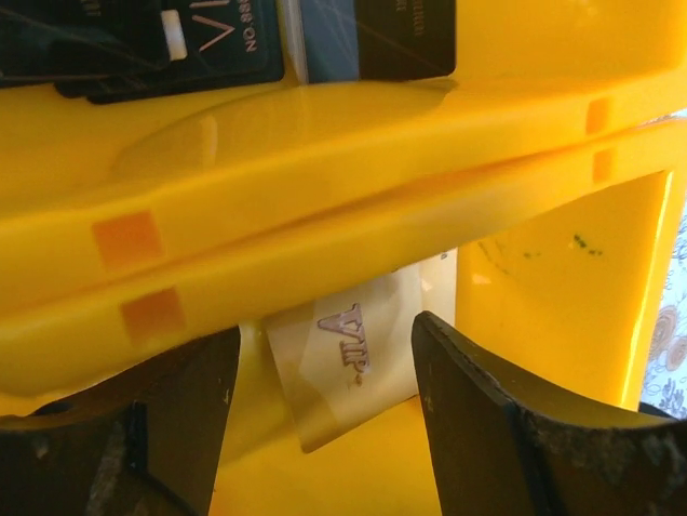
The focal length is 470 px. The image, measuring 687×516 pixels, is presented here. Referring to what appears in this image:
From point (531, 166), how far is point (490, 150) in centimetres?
1.1

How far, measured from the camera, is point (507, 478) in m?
0.071

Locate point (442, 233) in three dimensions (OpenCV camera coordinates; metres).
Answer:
(0.018, -0.004, 0.085)

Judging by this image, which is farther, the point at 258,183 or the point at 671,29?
the point at 671,29

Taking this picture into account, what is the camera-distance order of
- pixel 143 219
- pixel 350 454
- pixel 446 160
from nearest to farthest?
1. pixel 143 219
2. pixel 446 160
3. pixel 350 454

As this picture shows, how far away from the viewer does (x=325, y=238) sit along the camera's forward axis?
0.073 m

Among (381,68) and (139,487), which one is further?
(381,68)

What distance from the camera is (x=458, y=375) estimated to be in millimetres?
97

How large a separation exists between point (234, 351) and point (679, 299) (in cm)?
30.2

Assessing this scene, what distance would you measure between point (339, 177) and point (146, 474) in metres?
0.057

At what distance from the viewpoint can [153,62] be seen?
114 mm

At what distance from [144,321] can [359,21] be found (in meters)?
0.109

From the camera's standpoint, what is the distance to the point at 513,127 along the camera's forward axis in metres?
0.089

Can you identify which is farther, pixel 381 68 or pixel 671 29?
pixel 381 68

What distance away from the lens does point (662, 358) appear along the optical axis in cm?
32.1

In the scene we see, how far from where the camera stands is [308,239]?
2.84 inches

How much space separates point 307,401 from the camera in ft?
0.496

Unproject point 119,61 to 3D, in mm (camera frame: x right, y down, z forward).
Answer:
(-54, -47, 110)

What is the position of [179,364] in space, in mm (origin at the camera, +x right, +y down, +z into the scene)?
(-34, 22, 96)

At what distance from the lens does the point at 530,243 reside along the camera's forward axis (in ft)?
0.508

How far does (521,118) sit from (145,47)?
0.088m

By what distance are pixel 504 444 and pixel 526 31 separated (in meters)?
0.114

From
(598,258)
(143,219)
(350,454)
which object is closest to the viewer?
(143,219)
